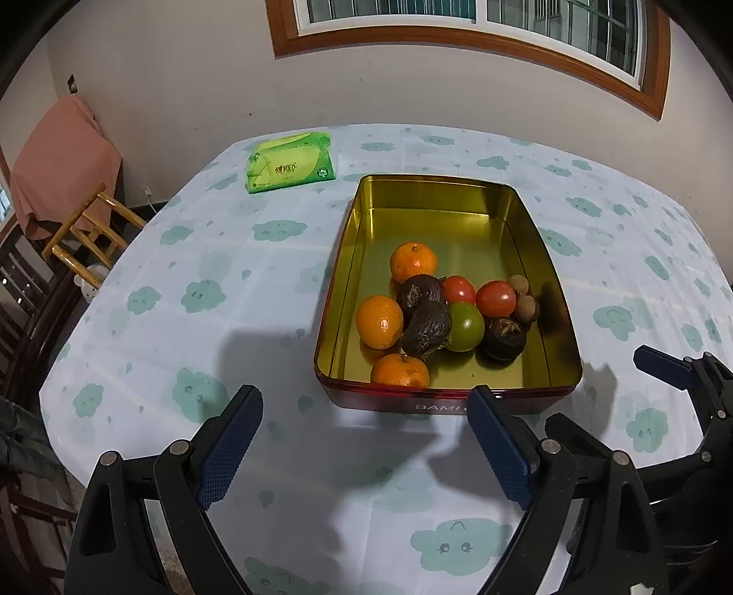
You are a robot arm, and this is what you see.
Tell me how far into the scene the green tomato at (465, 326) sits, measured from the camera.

That's 19.0 cm.

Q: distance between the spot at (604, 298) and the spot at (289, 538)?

The distance is about 36.6 cm.

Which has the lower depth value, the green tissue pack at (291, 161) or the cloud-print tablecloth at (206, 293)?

The cloud-print tablecloth is nearer the lens.

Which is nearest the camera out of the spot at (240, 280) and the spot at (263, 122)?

The spot at (240, 280) sits closer.

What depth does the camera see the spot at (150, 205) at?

The spot at (150, 205) sits about 154.6 cm away.

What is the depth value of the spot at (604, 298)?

Somewhere near 22.8 cm.

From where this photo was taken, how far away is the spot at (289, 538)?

About 13.8 cm from the camera.

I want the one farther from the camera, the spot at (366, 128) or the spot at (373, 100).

That would be the spot at (373, 100).

